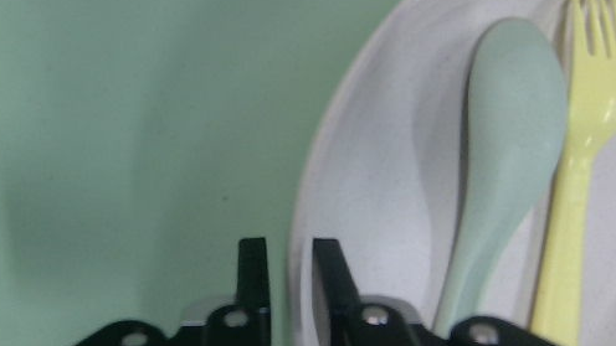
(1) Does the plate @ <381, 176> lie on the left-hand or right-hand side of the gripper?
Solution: Looks like right.
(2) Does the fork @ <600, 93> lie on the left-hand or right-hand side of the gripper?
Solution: Looks like right.
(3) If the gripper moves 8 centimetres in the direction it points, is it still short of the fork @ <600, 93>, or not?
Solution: No
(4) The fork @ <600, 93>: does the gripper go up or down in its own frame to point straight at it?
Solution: For pointing at the fork @ <600, 93>, the required vertical shift in the gripper frame is up.
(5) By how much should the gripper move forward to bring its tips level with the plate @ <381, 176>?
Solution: 1.8 centimetres or so.
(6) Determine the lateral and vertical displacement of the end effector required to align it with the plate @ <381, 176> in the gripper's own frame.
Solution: It's 2.7 centimetres to the right and 2.4 centimetres up.
